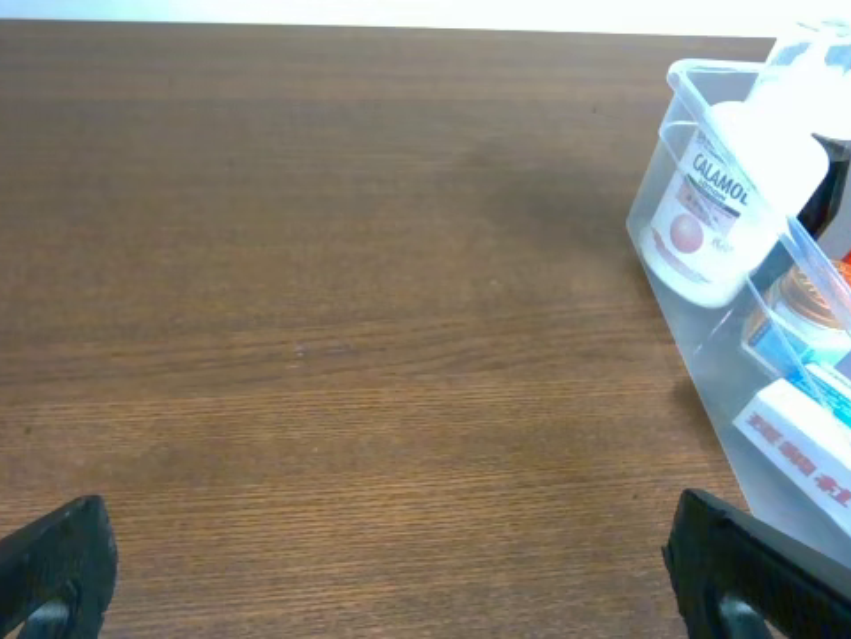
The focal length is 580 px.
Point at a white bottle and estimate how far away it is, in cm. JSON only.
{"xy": [708, 236], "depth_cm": 29.3}
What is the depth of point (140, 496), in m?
0.230
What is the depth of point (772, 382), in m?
0.251
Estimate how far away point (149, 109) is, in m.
0.430
